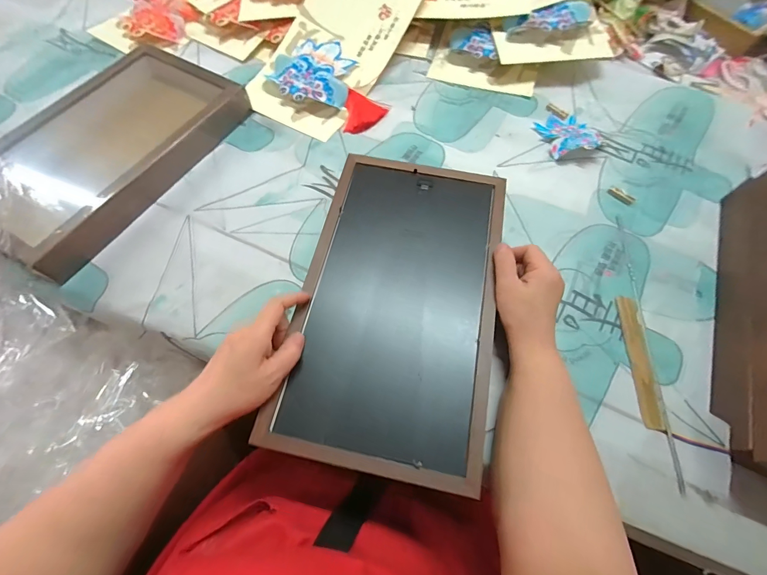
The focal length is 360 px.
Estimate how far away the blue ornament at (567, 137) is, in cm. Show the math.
Endpoints: (540, 137), (601, 137)
True size ≈ 9.0 cm
Apparent size = 601 - 540 = 61 px
Depth = focal length × true size / apparent size = 360 × 9.0 / 61 = 53.1 cm
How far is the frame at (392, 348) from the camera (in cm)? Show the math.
Endpoints: (437, 167), (362, 471)
True size ≈ 33.1 cm
Apparent size = √((437 - 362)² + (471 - 167)²) = 313 px
Depth = focal length × true size / apparent size = 360 × 33.1 / 313 = 38.1 cm
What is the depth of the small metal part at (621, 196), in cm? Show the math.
Endpoints: (608, 188), (633, 203)
True size ≈ 4.0 cm
Apparent size = √((633 - 608)² + (203 - 188)²) = 29 px
Depth = focal length × true size / apparent size = 360 × 4.0 / 29 = 49.7 cm
